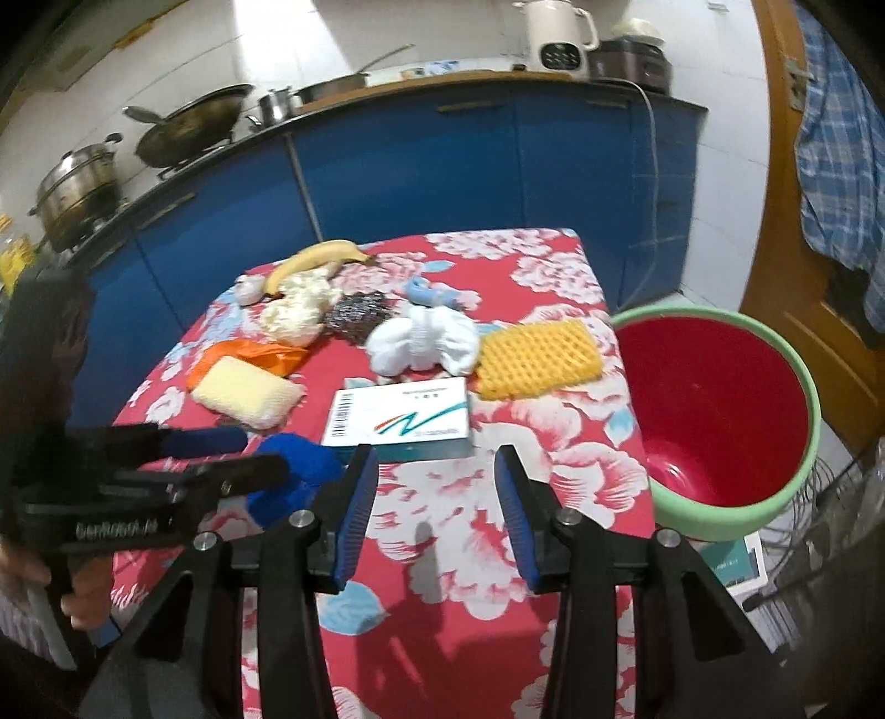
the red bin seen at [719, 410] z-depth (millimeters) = 304
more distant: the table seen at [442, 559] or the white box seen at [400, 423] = white box
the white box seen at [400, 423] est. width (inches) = 2.0
